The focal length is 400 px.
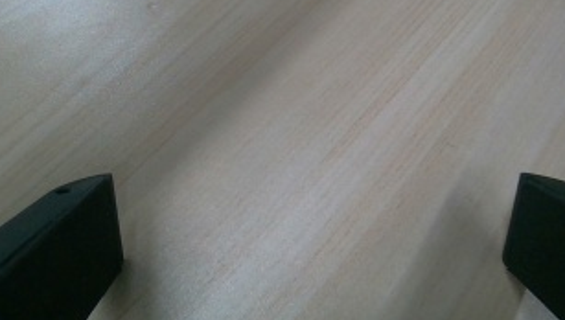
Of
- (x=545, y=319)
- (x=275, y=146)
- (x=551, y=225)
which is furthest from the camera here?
(x=275, y=146)

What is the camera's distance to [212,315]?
0.10m

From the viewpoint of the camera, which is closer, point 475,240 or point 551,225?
point 551,225

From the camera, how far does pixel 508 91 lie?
143mm

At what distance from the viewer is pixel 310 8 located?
0.527ft

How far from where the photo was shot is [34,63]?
0.469 ft

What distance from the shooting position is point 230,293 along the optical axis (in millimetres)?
108

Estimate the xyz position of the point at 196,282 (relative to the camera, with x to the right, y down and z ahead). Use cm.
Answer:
(-2.4, 3.4, 10.9)

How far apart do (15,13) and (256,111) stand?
4.25 inches

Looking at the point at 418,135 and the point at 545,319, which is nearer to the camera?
the point at 545,319

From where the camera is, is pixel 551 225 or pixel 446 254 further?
pixel 446 254

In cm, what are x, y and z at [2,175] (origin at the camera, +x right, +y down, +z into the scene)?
(-8.7, 0.5, 12.1)

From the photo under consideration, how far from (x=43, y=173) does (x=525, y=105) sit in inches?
6.38

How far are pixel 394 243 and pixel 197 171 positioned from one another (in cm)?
6.3

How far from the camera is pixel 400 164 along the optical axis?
0.13 meters

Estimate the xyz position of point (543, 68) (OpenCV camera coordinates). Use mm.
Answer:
(96, -34, 149)

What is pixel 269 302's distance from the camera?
4.22 inches

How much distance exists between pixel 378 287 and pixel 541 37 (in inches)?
4.73

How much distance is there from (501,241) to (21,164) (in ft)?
0.49

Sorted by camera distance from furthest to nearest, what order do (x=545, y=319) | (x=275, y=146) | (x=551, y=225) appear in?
(x=275, y=146)
(x=545, y=319)
(x=551, y=225)

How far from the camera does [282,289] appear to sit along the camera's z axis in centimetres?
10.9

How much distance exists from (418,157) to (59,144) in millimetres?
116

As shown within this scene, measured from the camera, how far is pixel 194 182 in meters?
0.12
